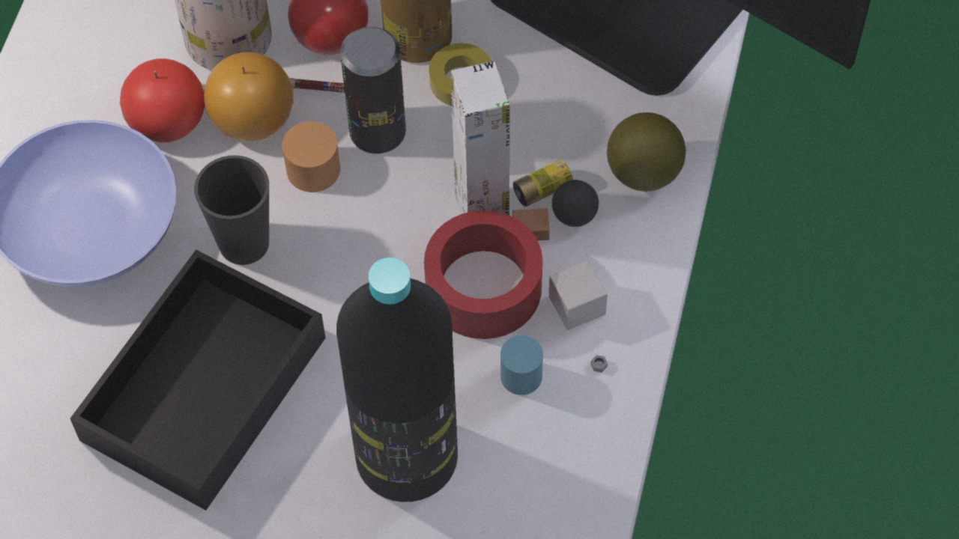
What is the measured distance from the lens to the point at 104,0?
197.9 centimetres

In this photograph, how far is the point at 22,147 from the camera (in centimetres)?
184.1

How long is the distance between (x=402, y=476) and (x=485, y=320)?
0.171 meters

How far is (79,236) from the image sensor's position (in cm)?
184.1

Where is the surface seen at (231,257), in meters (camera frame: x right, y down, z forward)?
(-0.223, -0.011, 1.817)

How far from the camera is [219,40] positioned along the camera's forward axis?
1883mm

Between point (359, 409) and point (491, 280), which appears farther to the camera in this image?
point (491, 280)

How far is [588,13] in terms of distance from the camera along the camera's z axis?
1953 millimetres

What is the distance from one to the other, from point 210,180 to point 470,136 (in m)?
0.246

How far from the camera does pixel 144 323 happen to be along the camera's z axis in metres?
1.749

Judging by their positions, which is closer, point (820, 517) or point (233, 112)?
point (233, 112)

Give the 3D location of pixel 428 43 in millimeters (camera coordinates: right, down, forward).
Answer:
(-48, -214, 1908)

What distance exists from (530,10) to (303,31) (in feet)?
0.734

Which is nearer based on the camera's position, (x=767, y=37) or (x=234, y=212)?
(x=234, y=212)

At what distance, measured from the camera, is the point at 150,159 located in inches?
72.78

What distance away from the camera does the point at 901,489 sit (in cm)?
268.0

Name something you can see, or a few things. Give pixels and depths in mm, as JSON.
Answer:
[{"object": "can", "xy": [373, 89], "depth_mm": 1791}, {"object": "block", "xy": [535, 221], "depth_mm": 1828}]

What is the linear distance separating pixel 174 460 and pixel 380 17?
0.500m
